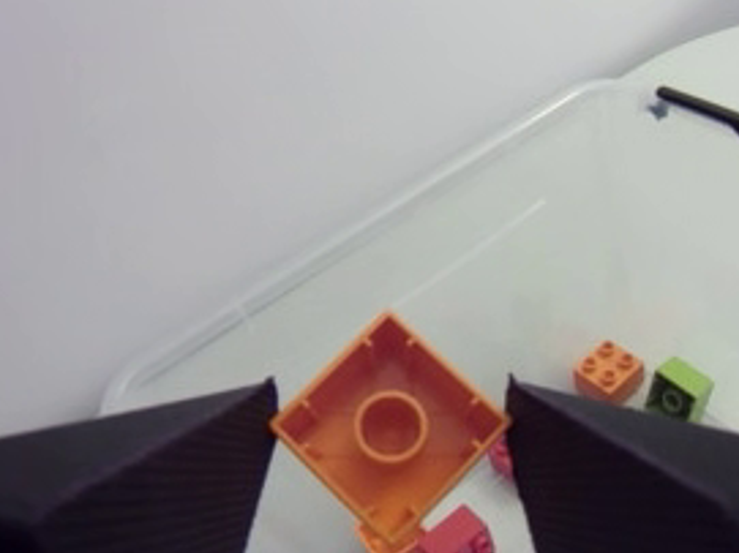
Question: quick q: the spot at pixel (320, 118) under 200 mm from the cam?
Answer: no

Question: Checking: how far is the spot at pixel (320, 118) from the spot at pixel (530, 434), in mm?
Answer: 422 mm

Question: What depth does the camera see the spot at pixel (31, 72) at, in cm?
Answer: 35.6 cm

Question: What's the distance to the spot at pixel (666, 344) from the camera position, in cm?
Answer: 33.5 cm

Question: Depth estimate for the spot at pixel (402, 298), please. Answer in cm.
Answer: 27.2 cm

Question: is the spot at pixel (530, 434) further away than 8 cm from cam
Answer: yes

